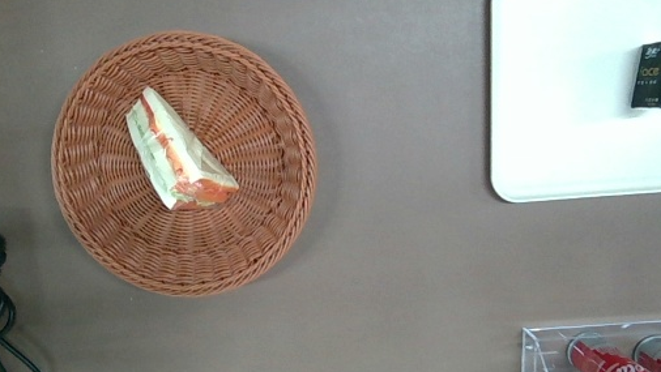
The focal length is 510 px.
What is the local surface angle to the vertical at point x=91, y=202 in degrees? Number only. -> 34
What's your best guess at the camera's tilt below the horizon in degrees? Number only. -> 79
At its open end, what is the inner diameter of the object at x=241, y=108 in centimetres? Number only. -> 27.4
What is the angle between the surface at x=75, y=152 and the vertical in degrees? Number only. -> 32
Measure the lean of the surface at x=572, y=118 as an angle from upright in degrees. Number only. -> 90
